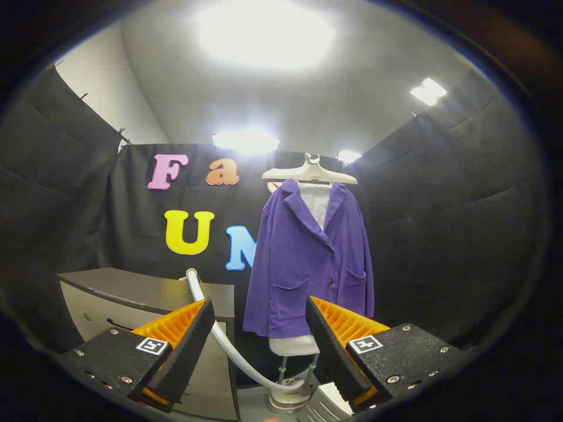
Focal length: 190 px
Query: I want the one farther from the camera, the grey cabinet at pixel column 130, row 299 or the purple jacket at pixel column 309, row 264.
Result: the purple jacket
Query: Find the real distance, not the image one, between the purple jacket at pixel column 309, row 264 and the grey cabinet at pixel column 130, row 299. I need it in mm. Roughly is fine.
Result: 533mm
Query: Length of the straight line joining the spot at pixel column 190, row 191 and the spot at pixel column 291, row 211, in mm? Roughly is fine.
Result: 789mm
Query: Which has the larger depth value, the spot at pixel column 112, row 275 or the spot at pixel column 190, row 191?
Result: the spot at pixel column 190, row 191
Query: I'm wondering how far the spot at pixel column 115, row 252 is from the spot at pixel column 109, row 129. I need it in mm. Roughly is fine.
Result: 971mm
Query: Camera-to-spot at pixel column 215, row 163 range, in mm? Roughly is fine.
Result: 1242mm
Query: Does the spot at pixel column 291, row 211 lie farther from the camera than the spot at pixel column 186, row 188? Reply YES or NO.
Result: NO
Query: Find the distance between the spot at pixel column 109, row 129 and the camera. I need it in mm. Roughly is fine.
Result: 791mm
